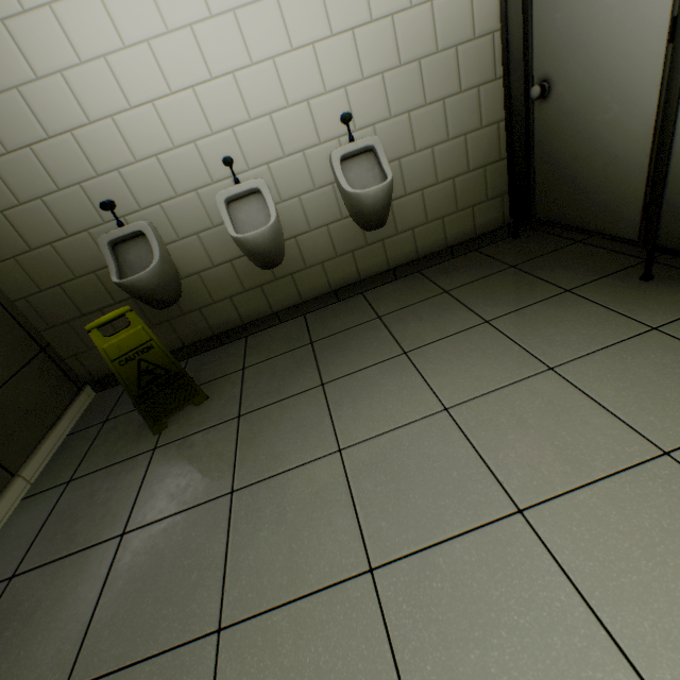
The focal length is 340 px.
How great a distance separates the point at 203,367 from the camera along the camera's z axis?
255 centimetres

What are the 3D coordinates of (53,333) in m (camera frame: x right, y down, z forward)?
(-2.08, -0.05, 2.47)

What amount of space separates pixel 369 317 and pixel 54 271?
215 centimetres

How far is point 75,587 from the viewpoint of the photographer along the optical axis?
52.1 inches

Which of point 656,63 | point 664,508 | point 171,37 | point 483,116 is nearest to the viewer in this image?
point 664,508

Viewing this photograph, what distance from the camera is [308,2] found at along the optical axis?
191 cm

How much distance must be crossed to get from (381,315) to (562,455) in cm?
142

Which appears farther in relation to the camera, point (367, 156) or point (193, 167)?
point (367, 156)

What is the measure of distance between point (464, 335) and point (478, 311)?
25 cm

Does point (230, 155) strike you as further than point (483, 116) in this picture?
No

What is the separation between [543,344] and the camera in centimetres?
165

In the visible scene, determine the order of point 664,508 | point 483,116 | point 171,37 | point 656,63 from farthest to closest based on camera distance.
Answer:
point 483,116 > point 171,37 > point 656,63 > point 664,508

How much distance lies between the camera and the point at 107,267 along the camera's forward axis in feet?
7.68

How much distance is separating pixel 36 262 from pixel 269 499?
2241 millimetres

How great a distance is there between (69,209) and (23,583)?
2013 mm

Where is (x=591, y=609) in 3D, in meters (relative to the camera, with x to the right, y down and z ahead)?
(0.62, 0.66, 0.83)

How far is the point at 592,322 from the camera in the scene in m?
1.67

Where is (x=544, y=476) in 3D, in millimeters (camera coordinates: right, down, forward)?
(680, 454, 1131)

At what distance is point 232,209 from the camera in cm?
230

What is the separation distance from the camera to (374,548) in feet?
3.63

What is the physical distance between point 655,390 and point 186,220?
8.66 ft

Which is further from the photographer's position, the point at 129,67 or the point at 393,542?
the point at 129,67

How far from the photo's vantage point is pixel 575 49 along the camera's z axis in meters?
1.72
